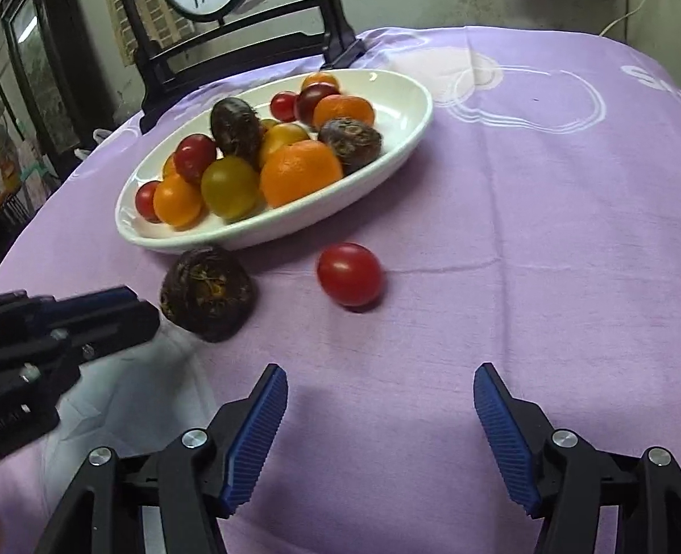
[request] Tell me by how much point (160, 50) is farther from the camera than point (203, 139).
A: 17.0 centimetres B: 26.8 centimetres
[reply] B
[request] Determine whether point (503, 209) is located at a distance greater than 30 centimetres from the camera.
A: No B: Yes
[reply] A
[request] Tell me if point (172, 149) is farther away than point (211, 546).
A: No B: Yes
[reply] B
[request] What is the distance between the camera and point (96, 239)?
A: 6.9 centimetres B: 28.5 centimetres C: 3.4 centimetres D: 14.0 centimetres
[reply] B
